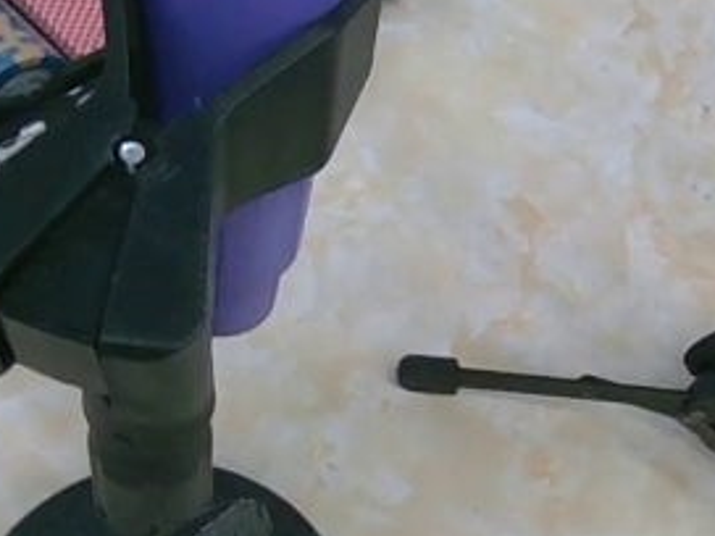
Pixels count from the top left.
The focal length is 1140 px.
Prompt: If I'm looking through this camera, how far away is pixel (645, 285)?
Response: ~45.4 cm

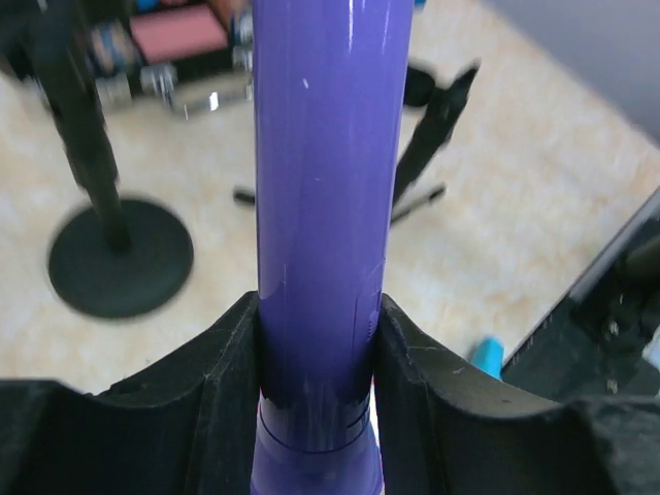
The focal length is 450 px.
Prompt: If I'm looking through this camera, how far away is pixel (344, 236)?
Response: ~9.9 cm

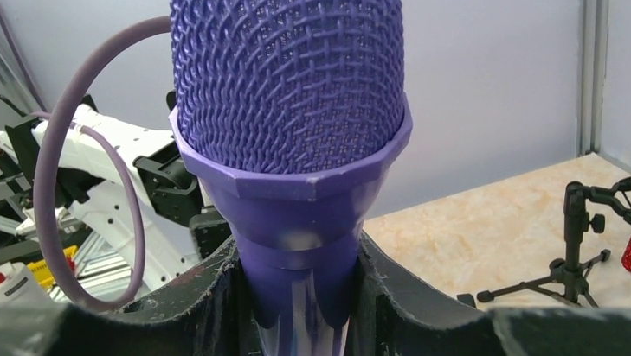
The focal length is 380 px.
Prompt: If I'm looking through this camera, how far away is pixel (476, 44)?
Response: ~69.3 cm

